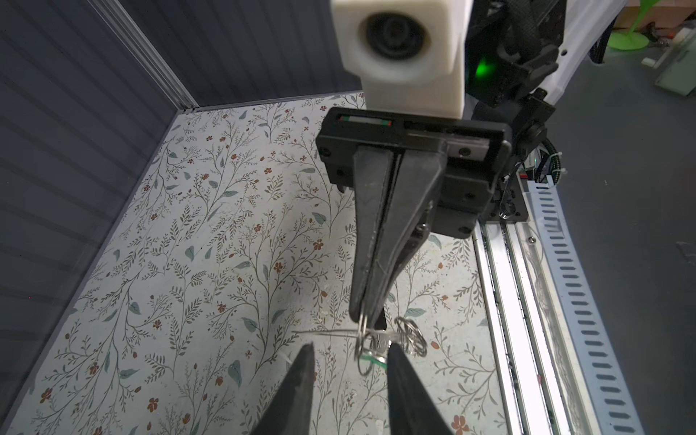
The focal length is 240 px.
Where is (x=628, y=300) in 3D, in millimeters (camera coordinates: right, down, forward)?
(355, 98, 310)

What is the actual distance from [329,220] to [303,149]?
0.186 m

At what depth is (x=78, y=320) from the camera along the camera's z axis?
0.432 meters

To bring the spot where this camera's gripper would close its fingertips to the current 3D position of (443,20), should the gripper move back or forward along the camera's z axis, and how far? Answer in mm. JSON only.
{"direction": "back", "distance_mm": 25}

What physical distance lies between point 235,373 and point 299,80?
2.073 ft

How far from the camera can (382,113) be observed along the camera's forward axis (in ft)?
0.464

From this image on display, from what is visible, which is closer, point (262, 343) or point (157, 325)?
point (262, 343)

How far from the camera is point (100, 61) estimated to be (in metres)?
0.533

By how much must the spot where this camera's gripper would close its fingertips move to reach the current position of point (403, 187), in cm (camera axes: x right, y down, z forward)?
(2.7, -6.4, 2.5)

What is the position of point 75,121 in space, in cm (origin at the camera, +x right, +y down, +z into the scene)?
(-54.8, -18.1, 49.1)

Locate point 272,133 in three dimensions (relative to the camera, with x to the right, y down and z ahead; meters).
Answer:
(-0.178, -0.184, 0.575)

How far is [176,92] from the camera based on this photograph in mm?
696

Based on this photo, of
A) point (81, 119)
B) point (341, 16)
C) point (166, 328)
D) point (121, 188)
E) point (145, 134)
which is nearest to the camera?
point (341, 16)

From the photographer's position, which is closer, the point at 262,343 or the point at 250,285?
the point at 262,343

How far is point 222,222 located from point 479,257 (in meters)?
0.460

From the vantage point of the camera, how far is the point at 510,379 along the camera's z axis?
295 millimetres

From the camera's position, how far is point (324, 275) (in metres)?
0.394

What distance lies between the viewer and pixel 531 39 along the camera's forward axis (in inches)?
6.87

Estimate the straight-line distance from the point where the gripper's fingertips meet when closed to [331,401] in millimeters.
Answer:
279

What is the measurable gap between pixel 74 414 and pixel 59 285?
23.3cm

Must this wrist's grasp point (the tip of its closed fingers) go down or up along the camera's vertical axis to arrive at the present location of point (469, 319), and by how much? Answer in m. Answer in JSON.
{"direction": "down", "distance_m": 0.078}

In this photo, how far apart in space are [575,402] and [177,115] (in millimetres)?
986

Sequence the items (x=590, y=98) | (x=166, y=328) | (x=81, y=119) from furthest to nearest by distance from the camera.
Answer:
1. (x=81, y=119)
2. (x=590, y=98)
3. (x=166, y=328)

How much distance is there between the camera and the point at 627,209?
359mm

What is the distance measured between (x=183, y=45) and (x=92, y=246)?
483mm

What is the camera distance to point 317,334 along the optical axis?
1.164 feet

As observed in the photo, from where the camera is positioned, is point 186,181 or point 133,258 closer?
point 133,258
